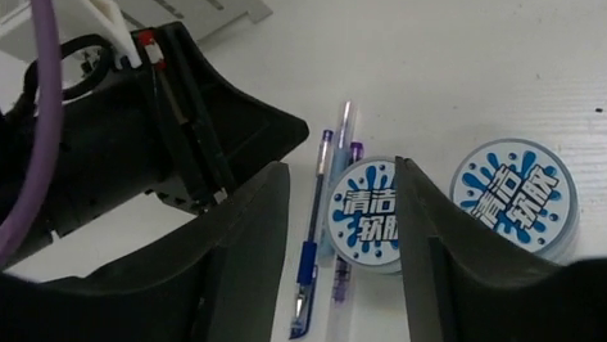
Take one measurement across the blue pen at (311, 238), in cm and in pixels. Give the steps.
Real span ~ 14.9 cm
Endpoints: (298, 338), (326, 130)
Apparent span = sqrt((326 - 298)**2 + (338 - 130)**2) = 210 px
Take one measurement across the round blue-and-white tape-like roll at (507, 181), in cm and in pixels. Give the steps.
Real span ~ 6.4 cm
Endpoints: (467, 156), (577, 225)
Apparent span = sqrt((577 - 467)**2 + (225 - 156)**2) = 130 px
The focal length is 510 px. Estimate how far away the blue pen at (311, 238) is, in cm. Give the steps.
Depth = focal length * real span / apparent span = 510 * 14.9 / 210 = 36.2 cm
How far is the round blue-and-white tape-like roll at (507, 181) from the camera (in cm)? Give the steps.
Depth = focal length * real span / apparent span = 510 * 6.4 / 130 = 25.1 cm
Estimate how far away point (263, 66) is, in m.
0.449
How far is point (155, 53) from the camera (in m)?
0.239
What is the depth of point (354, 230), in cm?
28.6
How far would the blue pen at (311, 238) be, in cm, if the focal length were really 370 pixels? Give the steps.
Depth = focal length * real span / apparent span = 370 * 14.9 / 210 = 26.3 cm
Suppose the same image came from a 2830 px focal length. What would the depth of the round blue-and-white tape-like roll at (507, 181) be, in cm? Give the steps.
Depth = focal length * real span / apparent span = 2830 * 6.4 / 130 = 139.3 cm
